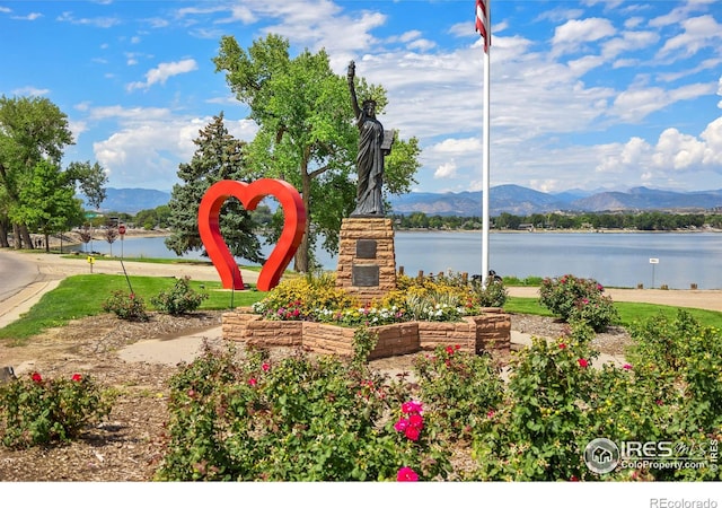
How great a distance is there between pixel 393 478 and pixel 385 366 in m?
5.27

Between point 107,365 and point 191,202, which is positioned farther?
point 191,202

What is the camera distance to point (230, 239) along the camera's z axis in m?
32.5

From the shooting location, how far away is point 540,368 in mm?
4441

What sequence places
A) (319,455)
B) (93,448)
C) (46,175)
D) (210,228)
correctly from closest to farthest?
(319,455) < (93,448) < (210,228) < (46,175)

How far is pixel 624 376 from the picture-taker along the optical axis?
5.57 metres

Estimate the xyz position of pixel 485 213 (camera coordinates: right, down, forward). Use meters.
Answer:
(3.28, -1.05, 16.42)

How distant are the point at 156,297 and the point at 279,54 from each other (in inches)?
774

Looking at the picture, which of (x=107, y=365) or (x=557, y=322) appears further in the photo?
(x=557, y=322)

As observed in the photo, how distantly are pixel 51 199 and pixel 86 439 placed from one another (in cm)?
4063

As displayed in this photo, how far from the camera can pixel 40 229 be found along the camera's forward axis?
145 feet

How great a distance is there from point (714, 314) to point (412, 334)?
31.4 feet

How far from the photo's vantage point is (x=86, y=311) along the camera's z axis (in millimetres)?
14289

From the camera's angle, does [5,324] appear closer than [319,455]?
No

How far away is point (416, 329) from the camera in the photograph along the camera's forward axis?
405 inches

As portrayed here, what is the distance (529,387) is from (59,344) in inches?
362

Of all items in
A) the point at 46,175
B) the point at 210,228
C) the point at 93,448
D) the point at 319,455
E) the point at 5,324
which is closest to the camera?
the point at 319,455

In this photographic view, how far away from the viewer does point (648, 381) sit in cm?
552

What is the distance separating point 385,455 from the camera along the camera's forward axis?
13.3 feet

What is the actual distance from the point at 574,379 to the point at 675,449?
78 cm

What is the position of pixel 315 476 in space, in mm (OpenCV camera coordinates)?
(-292, 1422, 3984)

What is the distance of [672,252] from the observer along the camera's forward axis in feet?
226

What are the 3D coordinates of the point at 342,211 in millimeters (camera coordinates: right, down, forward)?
(-929, -2112, 31172)
